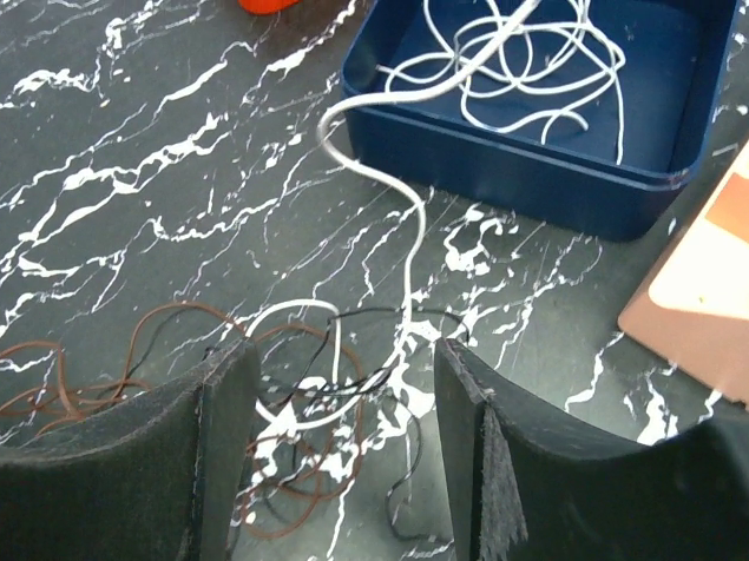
Quick sanity check: is the navy tray seen at <530, 177> closer than 5 in to the end effector tips?
Nope
